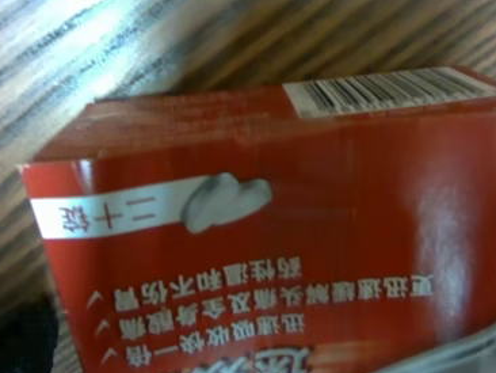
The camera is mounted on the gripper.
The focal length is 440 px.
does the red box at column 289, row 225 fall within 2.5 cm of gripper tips No
